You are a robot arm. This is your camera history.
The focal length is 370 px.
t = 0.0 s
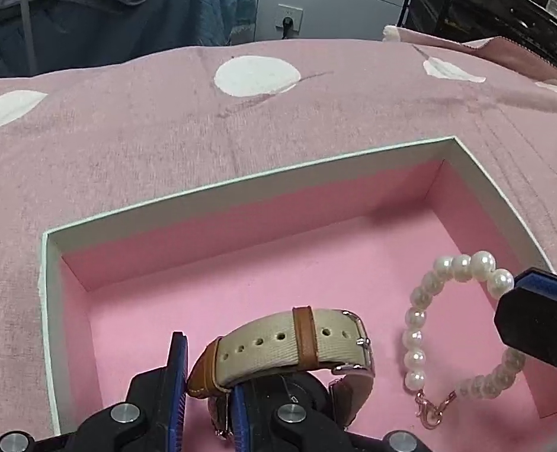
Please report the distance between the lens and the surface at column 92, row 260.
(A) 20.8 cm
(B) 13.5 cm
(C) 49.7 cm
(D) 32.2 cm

B

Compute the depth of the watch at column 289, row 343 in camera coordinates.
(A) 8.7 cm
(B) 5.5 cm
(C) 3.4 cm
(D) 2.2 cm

A

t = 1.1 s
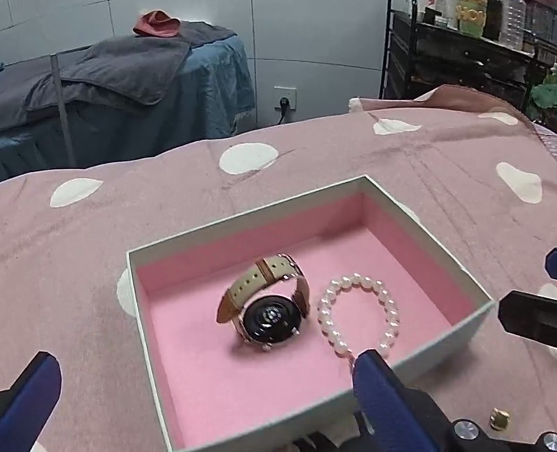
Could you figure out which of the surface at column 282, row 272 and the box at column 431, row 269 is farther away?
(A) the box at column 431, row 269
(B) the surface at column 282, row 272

A

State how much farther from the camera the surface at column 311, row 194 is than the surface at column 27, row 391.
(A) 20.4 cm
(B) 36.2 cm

A

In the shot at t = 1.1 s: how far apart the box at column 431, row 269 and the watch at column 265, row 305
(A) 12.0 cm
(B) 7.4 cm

A

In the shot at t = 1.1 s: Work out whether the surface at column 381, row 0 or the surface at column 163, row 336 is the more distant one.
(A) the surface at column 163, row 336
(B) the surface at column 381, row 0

B

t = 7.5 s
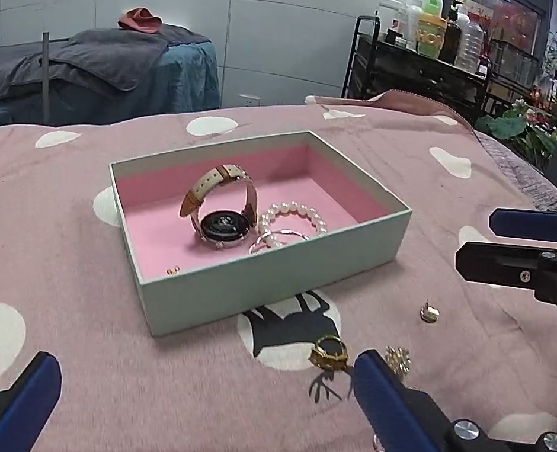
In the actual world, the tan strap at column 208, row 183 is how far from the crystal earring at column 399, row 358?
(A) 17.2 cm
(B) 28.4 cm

A

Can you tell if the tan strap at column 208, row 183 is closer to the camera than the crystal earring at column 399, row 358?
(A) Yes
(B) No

B

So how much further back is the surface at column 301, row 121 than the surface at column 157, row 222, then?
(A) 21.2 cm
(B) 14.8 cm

A

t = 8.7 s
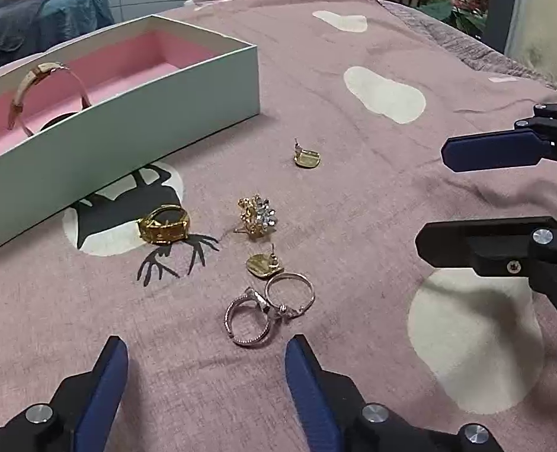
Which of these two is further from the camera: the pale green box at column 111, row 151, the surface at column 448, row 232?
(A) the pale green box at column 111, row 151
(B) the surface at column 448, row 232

A

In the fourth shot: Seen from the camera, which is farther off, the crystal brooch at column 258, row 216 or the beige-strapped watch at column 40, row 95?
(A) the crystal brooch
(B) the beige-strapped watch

B

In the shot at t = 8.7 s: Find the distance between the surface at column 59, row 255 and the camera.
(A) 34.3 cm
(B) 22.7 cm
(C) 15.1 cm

C

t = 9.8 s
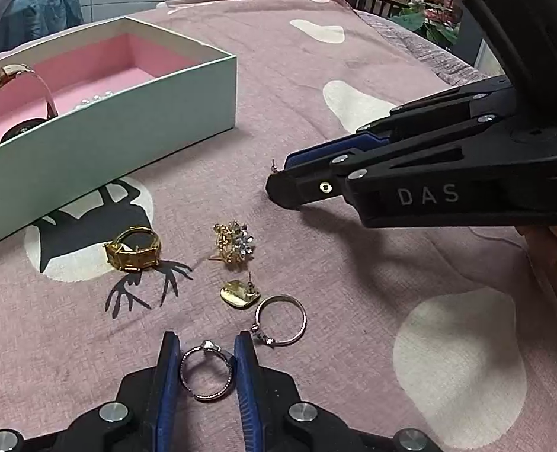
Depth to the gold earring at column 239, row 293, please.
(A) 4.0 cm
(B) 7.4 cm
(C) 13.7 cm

C

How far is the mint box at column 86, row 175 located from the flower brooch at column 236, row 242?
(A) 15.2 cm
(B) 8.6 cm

B

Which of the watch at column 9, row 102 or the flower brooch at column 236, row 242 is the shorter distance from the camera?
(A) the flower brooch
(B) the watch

A

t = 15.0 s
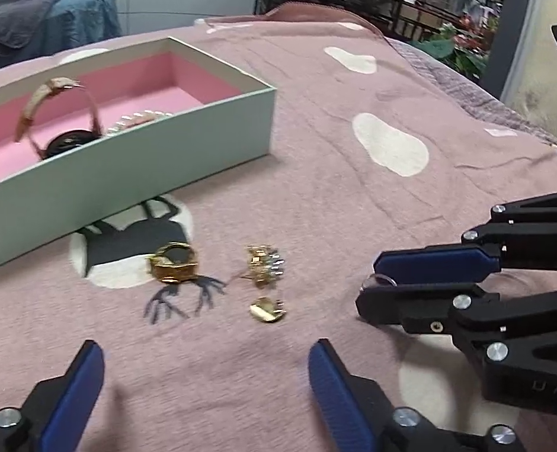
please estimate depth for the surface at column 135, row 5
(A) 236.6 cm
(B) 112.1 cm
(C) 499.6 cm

B

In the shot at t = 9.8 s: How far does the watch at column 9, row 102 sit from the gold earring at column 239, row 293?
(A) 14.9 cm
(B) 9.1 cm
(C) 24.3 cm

C

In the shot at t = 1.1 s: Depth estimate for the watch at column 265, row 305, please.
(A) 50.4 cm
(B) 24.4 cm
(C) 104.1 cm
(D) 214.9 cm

B

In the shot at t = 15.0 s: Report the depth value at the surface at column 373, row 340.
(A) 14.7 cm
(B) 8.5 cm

A

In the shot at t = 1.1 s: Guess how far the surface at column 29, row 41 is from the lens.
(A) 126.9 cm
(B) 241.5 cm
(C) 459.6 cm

A

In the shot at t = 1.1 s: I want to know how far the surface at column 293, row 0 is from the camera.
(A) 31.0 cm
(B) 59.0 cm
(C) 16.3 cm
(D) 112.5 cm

D

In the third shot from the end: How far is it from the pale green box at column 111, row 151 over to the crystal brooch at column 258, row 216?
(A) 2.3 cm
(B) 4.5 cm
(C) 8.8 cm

C

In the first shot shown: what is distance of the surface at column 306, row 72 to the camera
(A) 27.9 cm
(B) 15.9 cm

A

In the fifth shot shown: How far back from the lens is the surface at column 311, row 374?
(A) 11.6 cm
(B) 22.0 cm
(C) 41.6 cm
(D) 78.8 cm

A

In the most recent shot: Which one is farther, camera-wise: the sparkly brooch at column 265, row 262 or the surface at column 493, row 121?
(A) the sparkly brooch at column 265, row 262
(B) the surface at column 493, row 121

B

